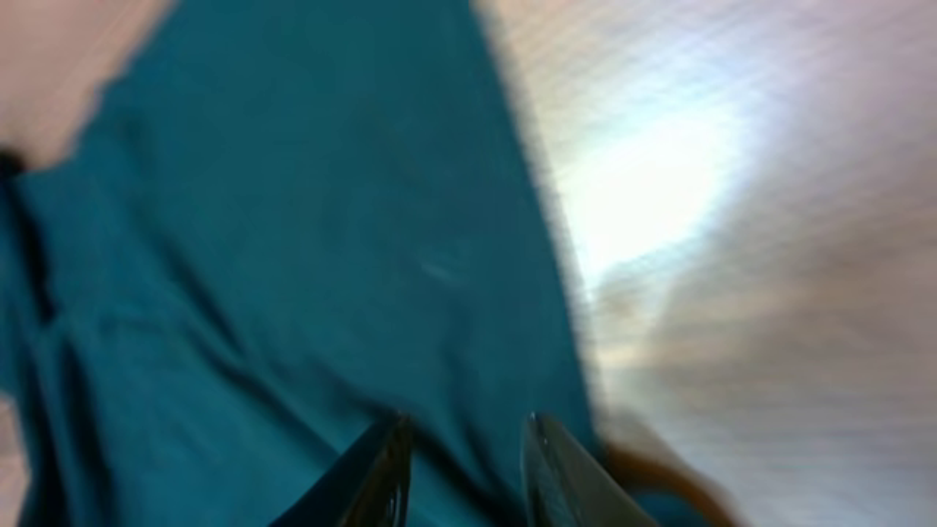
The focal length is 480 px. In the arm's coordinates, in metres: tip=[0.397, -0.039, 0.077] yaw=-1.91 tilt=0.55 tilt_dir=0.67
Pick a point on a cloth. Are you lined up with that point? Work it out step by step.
Cloth: at (281, 277)
Spot straight below the gripper: (575, 328)
Gap right in the picture ≈ -0.153 m
Gap up in the picture ≈ 0.003 m
Picture right, in the arm's axes = (cos(yaw), sin(yaw)) = (cos(-1.91), sin(-1.91)) = (-0.333, -0.943)
Picture up, in the arm's axes = (-sin(yaw), cos(yaw)) = (0.943, -0.333)
Move = gap right × picture right + gap up × picture up = -0.153 × (-0.333, -0.943) + 0.003 × (0.943, -0.333) = (0.054, 0.143) m
New position = tip + move = (0.397, -0.039) + (0.054, 0.143) = (0.451, 0.104) m
Length of the move = √(0.054² + 0.143²) = 0.153 m
Lined up (within 0.02 m)? 0.153 ≥ 0.02, so no
